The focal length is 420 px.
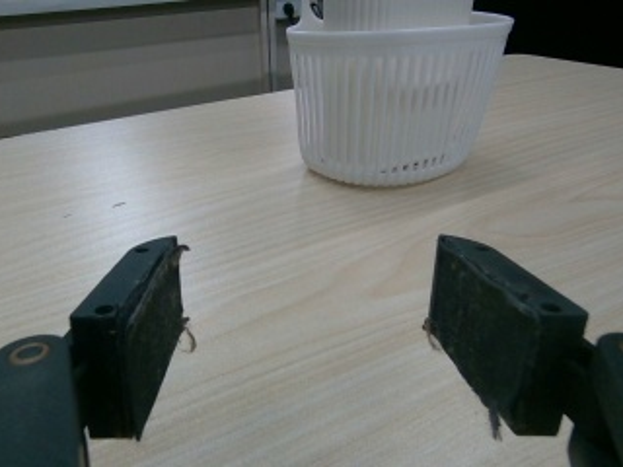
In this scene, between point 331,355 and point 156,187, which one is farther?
point 156,187

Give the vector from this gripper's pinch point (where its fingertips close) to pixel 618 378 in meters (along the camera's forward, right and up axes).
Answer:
(-0.053, 0.042, -0.012)

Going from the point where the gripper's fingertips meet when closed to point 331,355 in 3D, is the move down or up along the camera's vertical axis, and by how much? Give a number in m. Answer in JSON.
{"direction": "down", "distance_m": 0.041}

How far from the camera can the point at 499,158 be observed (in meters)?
0.346

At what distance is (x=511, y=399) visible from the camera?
0.077 meters

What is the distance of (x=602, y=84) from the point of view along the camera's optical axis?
1.790 ft

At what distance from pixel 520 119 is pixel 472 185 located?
0.575 ft

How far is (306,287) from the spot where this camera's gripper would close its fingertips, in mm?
93

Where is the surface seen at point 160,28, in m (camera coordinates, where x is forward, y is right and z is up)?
(1.437, -0.531, 0.722)

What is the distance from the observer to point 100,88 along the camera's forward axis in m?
1.430

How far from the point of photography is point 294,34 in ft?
0.833

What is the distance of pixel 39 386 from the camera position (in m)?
0.054

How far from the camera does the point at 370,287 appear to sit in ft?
0.678

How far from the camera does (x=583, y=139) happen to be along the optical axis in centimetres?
38.4

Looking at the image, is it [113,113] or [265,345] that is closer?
[265,345]

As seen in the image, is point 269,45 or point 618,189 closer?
point 618,189

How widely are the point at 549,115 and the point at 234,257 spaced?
0.376 meters

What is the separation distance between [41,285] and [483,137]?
14.14 inches

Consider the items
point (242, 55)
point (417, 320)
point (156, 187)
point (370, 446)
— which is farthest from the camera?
point (242, 55)

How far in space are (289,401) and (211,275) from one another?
3.32 inches

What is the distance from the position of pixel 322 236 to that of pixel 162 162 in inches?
6.58

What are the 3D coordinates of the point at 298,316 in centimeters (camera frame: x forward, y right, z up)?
(18.8, -0.6, -3.7)

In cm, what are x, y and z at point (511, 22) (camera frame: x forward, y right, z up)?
(25.8, 11.6, 12.4)

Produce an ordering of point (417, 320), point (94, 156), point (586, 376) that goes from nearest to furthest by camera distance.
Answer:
point (586, 376)
point (417, 320)
point (94, 156)

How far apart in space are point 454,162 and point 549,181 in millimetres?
70

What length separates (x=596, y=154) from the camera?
356 millimetres

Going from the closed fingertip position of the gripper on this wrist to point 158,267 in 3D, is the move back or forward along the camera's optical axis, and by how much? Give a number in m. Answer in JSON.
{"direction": "back", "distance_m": 0.030}
